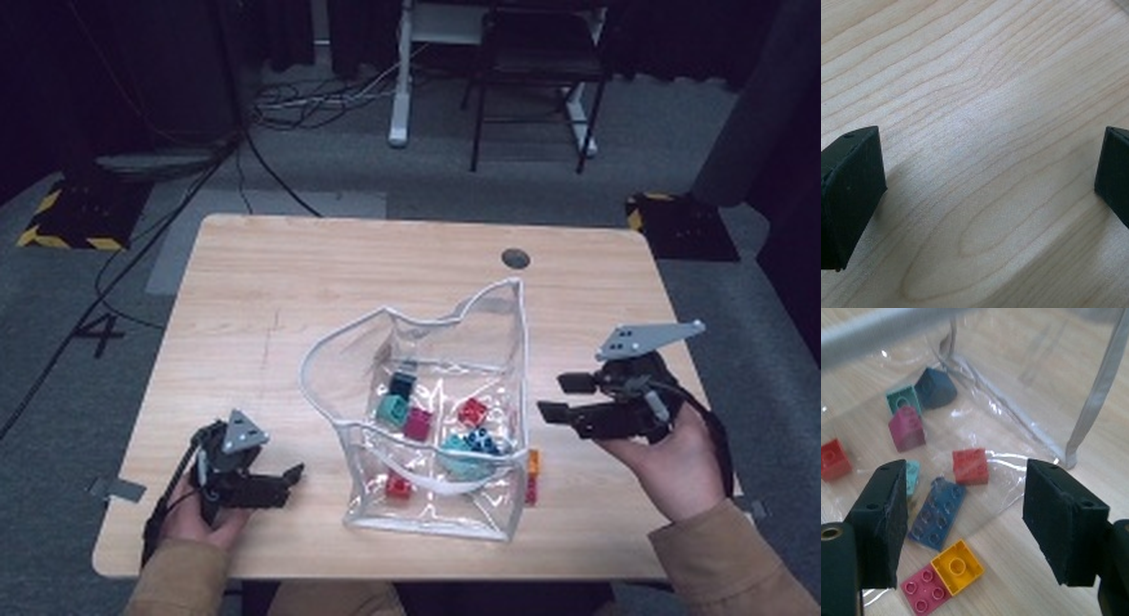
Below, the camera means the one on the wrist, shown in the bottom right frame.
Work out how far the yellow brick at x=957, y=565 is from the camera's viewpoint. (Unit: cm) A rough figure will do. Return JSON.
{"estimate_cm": 23}
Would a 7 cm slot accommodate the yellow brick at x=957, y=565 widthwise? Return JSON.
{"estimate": true}
